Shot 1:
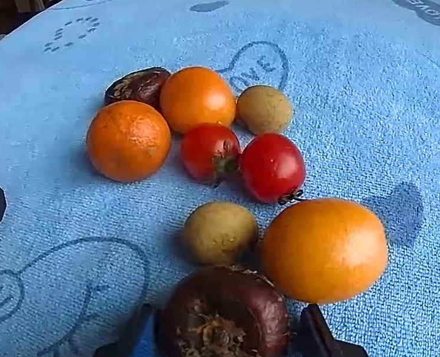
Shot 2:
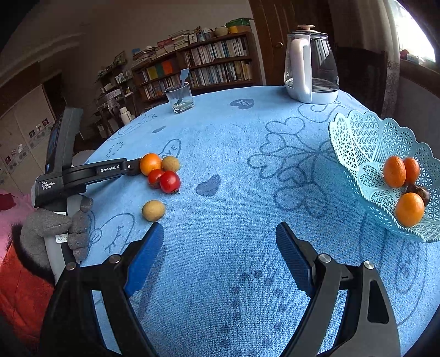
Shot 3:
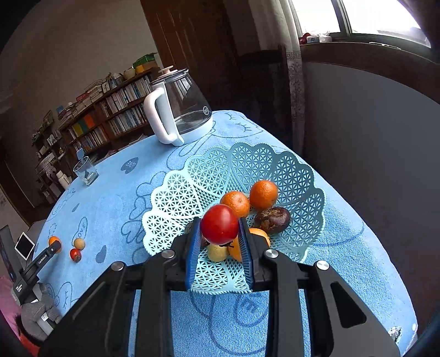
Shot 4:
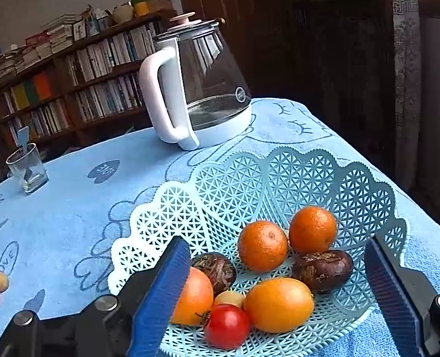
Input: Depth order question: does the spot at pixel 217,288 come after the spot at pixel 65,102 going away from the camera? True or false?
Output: False.
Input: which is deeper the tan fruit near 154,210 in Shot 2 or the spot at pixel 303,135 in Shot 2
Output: The spot at pixel 303,135 in Shot 2.
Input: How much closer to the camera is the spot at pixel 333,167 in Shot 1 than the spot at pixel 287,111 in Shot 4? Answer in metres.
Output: 0.352 m.
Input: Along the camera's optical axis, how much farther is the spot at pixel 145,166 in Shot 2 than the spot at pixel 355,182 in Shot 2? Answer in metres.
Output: Around 0.139 m.
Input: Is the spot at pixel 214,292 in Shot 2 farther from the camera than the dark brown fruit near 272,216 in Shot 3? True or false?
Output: False.
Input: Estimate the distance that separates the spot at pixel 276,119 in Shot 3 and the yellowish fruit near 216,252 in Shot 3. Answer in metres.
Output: Around 1.143 m.
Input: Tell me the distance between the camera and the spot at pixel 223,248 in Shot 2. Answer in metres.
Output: Around 0.149 m.
